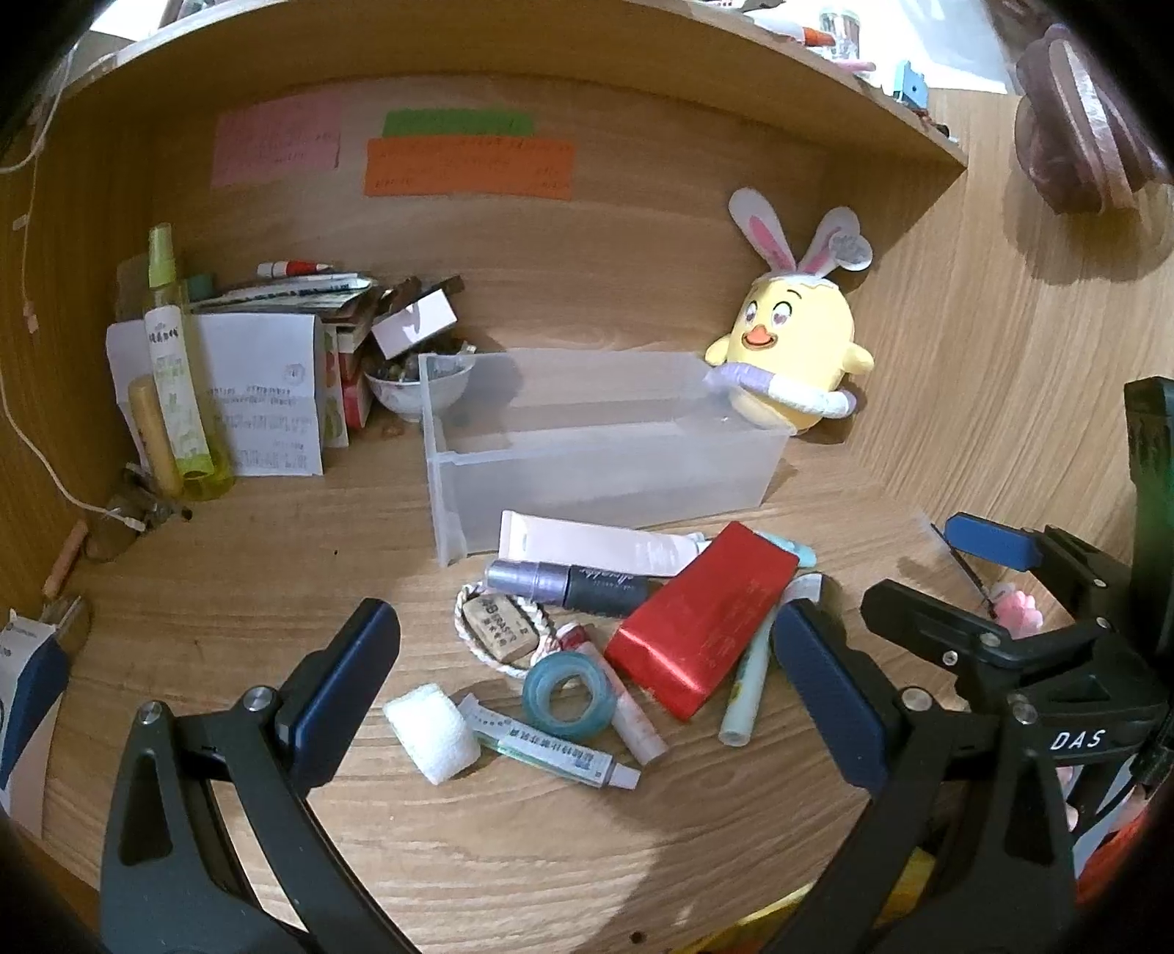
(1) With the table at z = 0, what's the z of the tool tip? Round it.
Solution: 0.10 meters.
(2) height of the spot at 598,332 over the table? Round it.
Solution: 0.06 meters.
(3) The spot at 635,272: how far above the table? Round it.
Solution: 0.14 meters.
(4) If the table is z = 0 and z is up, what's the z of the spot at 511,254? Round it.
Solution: 0.15 meters.
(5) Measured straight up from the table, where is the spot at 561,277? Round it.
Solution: 0.12 meters.
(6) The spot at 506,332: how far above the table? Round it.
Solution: 0.06 meters.
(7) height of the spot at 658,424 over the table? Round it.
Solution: 0.00 meters.
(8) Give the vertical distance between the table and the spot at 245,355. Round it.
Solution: 0.11 meters.
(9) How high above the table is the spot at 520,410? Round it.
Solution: 0.02 meters.
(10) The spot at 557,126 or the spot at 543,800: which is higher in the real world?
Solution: The spot at 557,126.
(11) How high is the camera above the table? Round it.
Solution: 0.20 meters.
